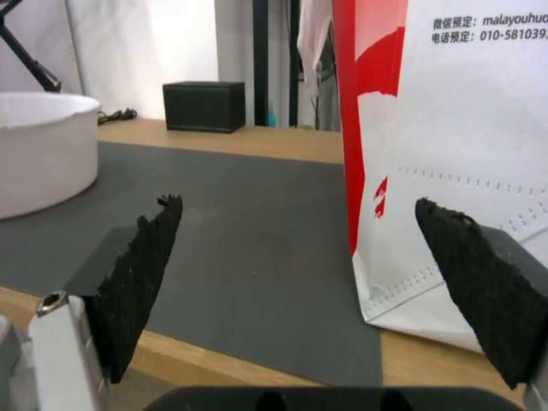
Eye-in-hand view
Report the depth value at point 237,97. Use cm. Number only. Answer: 78.6
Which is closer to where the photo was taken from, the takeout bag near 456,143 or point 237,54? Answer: takeout bag near 456,143
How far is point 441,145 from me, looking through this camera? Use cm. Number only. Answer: 17.8
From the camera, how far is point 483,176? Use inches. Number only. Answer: 6.7
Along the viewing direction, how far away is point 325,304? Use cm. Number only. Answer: 24.0
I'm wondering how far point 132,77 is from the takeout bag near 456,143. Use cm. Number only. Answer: 100.6
